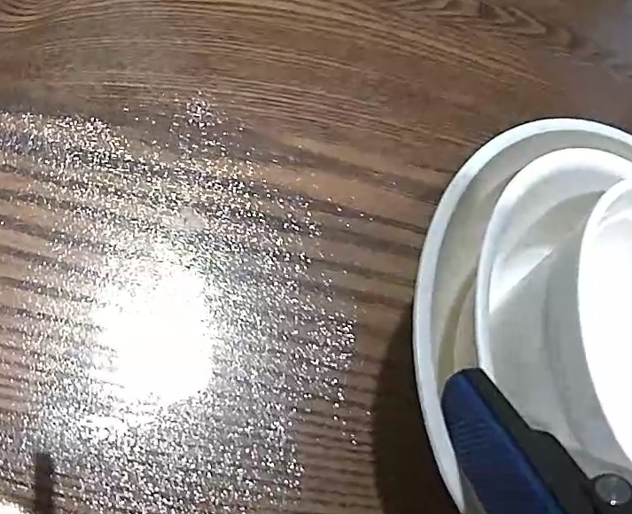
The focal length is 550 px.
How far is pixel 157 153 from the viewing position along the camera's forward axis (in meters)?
0.19

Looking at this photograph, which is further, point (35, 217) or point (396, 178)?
point (396, 178)

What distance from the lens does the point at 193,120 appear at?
0.20m

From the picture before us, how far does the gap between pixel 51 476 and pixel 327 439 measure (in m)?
0.09

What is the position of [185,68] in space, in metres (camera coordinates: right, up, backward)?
(-0.052, 0.077, -0.207)

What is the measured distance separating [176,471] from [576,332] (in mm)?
115

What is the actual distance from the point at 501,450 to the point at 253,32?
0.20 meters

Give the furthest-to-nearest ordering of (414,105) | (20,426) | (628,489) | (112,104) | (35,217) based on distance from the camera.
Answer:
(414,105), (112,104), (35,217), (20,426), (628,489)

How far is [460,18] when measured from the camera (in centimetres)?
25.3

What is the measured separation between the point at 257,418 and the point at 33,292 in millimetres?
83

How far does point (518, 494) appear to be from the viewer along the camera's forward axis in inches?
3.28

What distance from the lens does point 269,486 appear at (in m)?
0.15

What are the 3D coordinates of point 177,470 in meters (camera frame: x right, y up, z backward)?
(-0.039, -0.064, -0.149)

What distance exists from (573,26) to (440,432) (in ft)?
0.88

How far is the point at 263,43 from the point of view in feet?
0.72

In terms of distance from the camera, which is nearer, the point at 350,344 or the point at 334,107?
the point at 350,344

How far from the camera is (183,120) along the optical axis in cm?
19.7

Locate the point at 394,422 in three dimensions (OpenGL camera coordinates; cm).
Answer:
(2.6, -5.3, -16.8)

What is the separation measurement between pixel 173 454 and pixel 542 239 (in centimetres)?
12.3

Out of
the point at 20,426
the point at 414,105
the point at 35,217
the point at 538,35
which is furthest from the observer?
the point at 538,35

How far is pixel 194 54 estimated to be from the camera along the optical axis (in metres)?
0.21

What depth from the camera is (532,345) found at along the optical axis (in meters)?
0.12

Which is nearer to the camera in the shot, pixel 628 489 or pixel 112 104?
pixel 628 489
